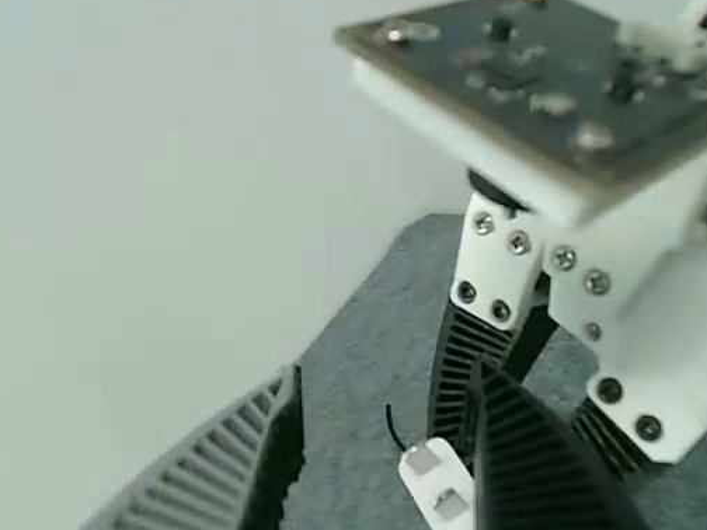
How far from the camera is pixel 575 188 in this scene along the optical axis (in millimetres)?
82

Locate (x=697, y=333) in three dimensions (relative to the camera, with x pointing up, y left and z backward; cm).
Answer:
(-1.4, -7.1, -13.0)

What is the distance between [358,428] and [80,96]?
0.384 meters

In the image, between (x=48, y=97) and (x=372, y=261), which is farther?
(x=372, y=261)

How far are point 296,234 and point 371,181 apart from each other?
16.8cm

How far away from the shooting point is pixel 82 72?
1.848 ft

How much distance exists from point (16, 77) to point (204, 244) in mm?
222

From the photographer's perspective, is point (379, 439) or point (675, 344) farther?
point (379, 439)

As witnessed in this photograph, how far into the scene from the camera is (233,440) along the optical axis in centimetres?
10.0

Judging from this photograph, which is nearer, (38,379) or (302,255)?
(38,379)

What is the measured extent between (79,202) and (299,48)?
34.9cm

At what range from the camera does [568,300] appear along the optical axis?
15.0 centimetres

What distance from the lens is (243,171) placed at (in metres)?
0.701

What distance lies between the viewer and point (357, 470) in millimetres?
533

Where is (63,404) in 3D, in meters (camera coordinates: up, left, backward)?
(-0.117, 0.242, -0.536)

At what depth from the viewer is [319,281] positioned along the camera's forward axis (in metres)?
0.781

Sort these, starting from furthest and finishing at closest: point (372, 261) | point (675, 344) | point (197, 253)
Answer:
point (372, 261) → point (197, 253) → point (675, 344)

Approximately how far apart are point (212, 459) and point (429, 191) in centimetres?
83.6

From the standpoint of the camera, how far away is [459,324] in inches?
6.90

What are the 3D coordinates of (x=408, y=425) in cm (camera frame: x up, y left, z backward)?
(-14.1, -4.9, -55.3)

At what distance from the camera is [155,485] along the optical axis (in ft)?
0.297

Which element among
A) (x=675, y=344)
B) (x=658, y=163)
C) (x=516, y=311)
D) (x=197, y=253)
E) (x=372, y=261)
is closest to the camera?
(x=658, y=163)
